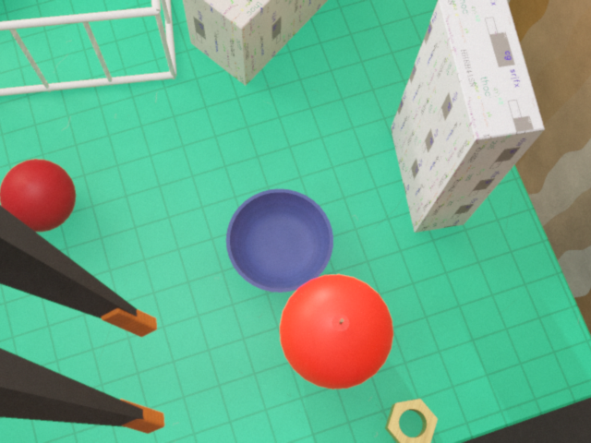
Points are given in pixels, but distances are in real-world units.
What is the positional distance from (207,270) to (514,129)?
27.2 cm

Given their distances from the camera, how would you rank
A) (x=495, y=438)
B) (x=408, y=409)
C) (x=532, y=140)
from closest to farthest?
1. (x=532, y=140)
2. (x=408, y=409)
3. (x=495, y=438)

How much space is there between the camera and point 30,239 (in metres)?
0.338

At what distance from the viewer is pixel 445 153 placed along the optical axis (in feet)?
1.631

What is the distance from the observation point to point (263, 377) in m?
0.582

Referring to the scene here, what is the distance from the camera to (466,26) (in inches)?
17.93

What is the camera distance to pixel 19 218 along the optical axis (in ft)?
1.860

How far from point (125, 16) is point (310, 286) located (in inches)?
9.32

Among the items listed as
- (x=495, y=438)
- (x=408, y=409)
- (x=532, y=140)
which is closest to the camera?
(x=532, y=140)

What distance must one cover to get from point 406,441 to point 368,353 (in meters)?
0.083

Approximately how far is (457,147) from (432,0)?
26.1cm

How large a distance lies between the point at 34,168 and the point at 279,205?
18.9 cm

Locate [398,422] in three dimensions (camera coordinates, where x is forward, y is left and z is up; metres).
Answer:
(0.559, -0.075, -0.147)

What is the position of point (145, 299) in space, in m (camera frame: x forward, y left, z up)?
(0.596, 0.118, -0.061)

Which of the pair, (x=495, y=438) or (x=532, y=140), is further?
(x=495, y=438)

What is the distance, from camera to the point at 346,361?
20.42 inches

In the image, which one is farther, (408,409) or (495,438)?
(495,438)

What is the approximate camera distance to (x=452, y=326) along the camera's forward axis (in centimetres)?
59.8

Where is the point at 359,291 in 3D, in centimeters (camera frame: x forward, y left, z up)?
(53.5, -4.5, -4.9)

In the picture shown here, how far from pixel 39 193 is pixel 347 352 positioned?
254mm

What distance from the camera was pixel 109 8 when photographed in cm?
67.0

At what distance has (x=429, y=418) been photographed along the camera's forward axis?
1.838ft
